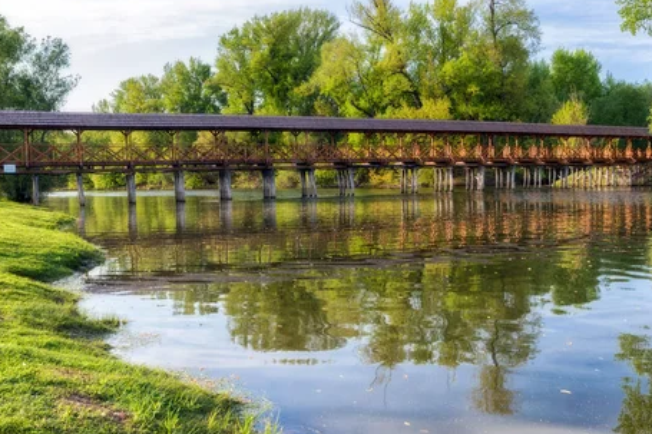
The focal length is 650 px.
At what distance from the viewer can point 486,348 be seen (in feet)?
26.1

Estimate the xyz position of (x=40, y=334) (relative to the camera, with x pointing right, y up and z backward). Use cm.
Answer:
(-316, -130, -722)

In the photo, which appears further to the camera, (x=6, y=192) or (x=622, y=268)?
(x=6, y=192)

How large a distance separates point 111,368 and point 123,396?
0.86 m

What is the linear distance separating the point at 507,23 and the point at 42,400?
2290 inches

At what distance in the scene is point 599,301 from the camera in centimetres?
1053

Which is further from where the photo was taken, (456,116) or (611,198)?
(456,116)

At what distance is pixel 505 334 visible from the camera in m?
8.56

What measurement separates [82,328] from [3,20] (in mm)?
42550

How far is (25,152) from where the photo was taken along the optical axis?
1371 inches

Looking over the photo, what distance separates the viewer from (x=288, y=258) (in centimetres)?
1595

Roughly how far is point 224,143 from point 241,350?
32.4 meters

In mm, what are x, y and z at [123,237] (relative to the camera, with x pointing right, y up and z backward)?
(-6899, -681, -22165)

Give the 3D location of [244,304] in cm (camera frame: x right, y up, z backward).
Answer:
(-133, -142, -1065)

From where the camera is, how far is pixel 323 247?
711 inches

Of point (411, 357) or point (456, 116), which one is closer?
point (411, 357)

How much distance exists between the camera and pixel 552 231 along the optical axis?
20750 millimetres

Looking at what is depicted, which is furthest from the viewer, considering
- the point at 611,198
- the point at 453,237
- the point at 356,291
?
the point at 611,198

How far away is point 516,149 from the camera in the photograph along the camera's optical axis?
51.2m

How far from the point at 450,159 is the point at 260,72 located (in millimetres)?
27313

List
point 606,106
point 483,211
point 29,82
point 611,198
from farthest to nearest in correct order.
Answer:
point 606,106, point 29,82, point 611,198, point 483,211

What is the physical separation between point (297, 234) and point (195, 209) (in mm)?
15943

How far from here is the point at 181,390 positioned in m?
5.97
